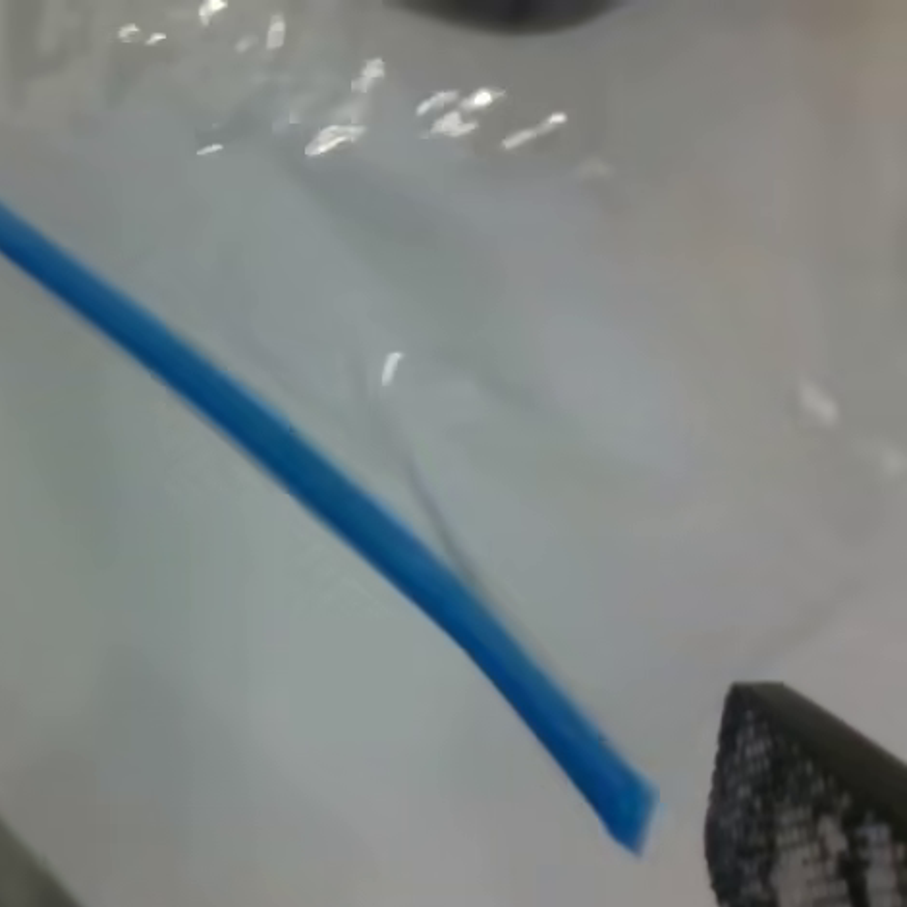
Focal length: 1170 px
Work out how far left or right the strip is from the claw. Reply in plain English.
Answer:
That's 0.6 inches to the left.
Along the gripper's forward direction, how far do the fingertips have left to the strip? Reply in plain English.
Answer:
9.1 inches more.
